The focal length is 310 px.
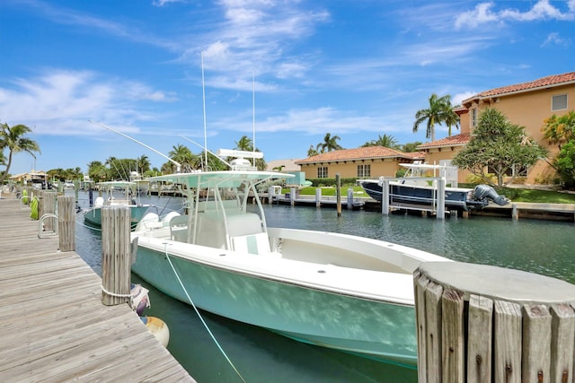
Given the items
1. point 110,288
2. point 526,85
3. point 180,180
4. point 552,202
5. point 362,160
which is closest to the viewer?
point 110,288

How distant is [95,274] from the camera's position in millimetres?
4746

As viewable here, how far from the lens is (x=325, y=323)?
4012 millimetres

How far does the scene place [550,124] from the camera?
22.9m

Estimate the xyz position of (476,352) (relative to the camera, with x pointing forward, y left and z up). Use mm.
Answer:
(1045, -628, -534)

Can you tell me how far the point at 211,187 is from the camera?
6699 millimetres

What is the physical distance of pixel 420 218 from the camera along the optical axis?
66.9 ft

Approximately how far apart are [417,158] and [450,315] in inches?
1419

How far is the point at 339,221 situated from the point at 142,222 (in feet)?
43.7

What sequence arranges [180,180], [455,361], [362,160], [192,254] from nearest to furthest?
[455,361] → [192,254] → [180,180] → [362,160]

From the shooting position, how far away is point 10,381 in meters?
2.38

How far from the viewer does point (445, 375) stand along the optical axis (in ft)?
3.75

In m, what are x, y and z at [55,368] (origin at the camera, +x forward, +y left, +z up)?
(2.53, 1.86, -1.42)

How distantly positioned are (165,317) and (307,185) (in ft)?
108

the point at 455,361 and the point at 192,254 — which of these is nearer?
the point at 455,361

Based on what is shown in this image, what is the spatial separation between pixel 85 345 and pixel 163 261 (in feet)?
10.4

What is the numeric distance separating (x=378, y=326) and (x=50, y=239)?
819cm

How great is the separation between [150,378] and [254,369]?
229 cm

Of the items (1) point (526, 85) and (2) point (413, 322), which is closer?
(2) point (413, 322)

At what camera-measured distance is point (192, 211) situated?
6855 millimetres

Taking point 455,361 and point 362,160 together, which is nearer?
point 455,361

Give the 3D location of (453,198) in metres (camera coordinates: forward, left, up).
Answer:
(20.41, -10.75, -0.47)

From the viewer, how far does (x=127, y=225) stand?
11.7ft
